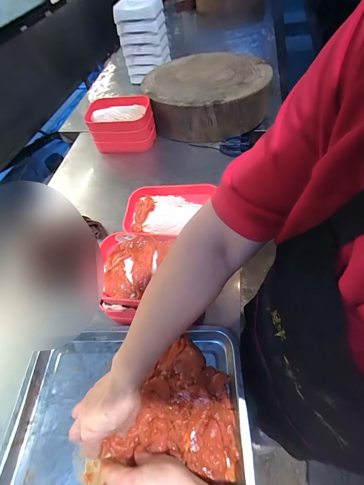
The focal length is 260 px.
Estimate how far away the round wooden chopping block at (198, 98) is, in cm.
80.0
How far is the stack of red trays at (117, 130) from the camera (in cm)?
74.5
